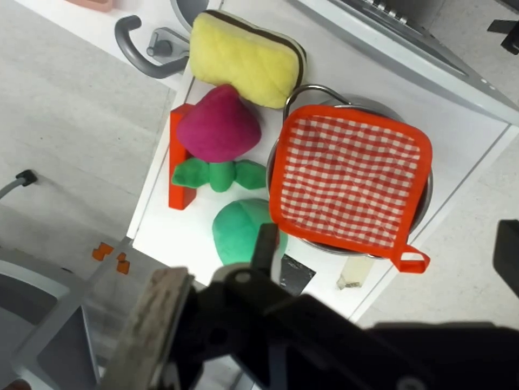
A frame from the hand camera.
(1) To tow the pot holder at (353, 157) further from the centre of the photo, which side of it should the rope be tied to, left or right? Answer in JSON.
Solution: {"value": "right"}
(2) The pot holder at (353, 157) would end up on which side, left or right, if the picture were turned through 180°? Answer in JSON.
Solution: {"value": "left"}
